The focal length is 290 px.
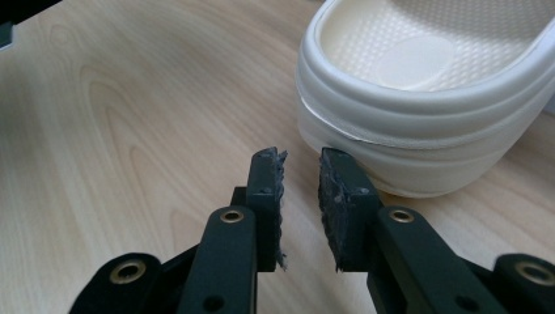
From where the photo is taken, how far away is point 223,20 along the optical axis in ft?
0.776

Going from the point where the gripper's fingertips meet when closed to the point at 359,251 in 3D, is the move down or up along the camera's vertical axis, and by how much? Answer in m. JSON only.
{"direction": "down", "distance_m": 0.019}

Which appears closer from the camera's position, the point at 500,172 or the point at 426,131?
the point at 426,131

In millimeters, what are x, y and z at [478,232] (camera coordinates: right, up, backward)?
(85, -32, -119)

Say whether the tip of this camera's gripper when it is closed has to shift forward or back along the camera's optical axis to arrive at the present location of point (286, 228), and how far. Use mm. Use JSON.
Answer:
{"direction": "forward", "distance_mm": 24}

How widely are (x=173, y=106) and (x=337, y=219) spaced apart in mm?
151

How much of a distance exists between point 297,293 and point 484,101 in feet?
0.319

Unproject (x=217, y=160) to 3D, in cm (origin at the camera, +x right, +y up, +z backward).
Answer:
(-3.4, -0.2, -16.3)

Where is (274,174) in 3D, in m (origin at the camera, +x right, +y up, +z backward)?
(-0.001, -0.005, -0.084)

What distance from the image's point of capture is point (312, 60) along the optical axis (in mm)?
94

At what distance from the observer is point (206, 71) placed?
20.6cm

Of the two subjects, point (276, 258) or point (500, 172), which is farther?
point (500, 172)

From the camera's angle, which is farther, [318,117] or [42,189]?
[42,189]

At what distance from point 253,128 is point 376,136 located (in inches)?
3.73

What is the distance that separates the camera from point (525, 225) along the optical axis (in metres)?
0.117

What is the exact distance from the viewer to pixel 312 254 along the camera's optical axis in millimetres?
127

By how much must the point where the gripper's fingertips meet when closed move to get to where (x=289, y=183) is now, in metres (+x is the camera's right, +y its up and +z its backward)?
(-0.002, -0.007, -0.035)

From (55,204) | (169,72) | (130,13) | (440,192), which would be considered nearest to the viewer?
(440,192)

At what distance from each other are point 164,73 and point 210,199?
0.117 metres

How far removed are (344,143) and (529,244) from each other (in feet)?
0.295

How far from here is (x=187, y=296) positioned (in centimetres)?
4.7

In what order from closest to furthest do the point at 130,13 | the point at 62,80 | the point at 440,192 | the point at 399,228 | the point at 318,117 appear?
the point at 399,228, the point at 318,117, the point at 440,192, the point at 62,80, the point at 130,13

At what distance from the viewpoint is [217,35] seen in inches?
8.91

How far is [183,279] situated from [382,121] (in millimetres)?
68

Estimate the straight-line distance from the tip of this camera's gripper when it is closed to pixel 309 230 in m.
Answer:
0.035

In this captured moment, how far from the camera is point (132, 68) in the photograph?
22.5 cm

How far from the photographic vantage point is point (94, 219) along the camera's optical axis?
0.158m
